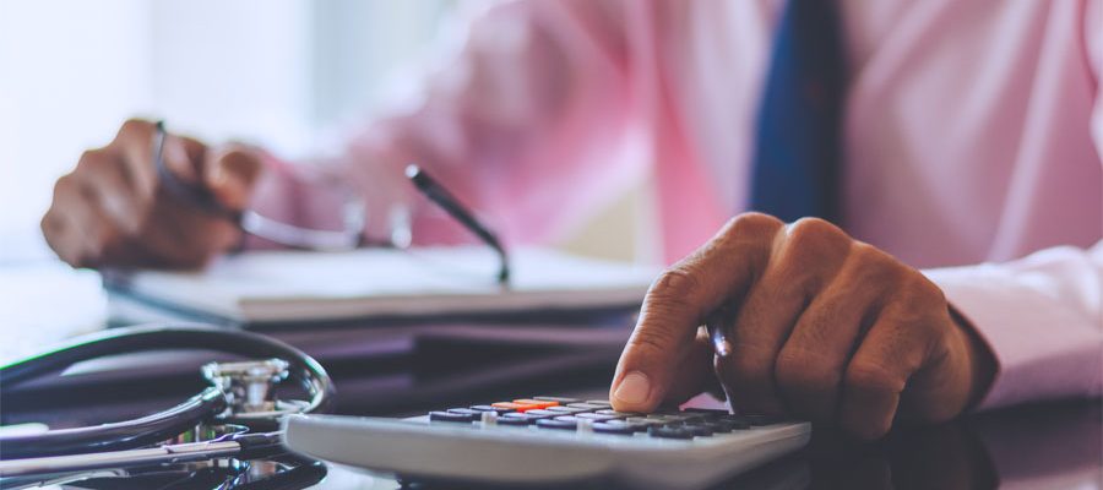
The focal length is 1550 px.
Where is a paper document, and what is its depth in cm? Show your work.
Pixel: (387, 283)
Endpoints: (115, 287), (656, 272)
Apparent size = sqrt((656 - 115)^2 + (287 - 272)^2) = 541 px
True size ≈ 29.0 cm
Depth = focal length * true size / apparent size = 1550 * 29.0 / 541 = 83.1 cm
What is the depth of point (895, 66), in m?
1.114
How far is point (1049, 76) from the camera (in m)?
1.018
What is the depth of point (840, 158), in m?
1.168
